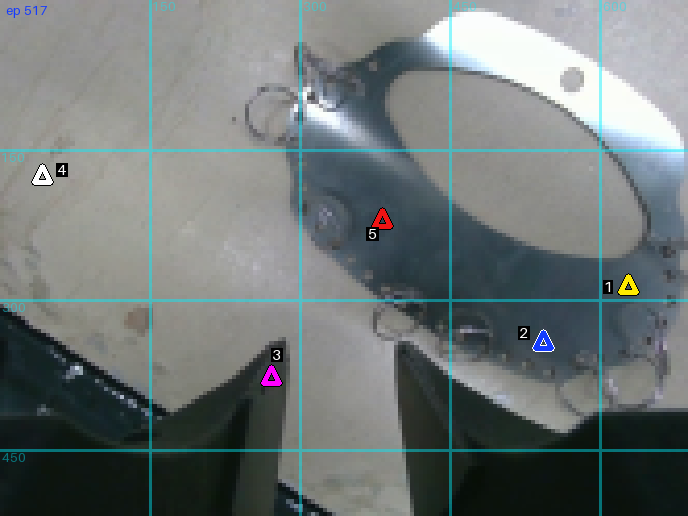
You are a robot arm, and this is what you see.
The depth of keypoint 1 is 7.2 inches.
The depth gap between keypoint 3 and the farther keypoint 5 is 3.2 inches.
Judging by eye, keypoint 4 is 8.9 inches from the camera.
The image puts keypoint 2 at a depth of 7.6 inches.
